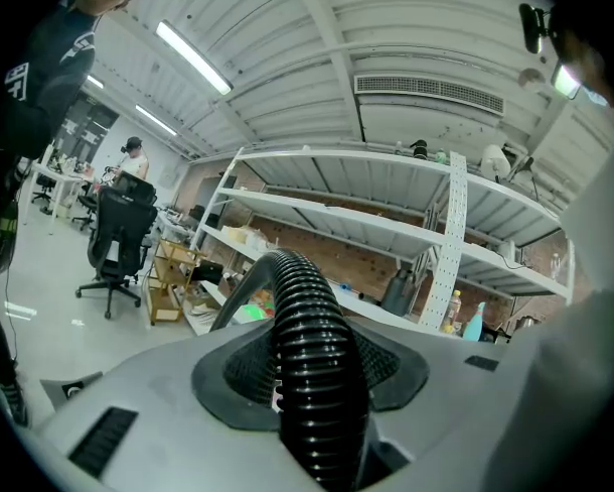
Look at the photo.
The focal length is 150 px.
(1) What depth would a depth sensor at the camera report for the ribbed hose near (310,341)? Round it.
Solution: about 0.1 meters
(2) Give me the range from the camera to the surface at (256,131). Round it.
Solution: about 2.3 meters
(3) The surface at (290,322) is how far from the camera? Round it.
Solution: about 0.1 meters
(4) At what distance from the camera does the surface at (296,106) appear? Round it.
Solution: about 1.6 meters
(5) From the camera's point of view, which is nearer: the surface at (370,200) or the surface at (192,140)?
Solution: the surface at (370,200)
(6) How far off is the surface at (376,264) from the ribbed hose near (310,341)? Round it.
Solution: about 1.3 meters
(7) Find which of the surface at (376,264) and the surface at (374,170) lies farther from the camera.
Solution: the surface at (376,264)
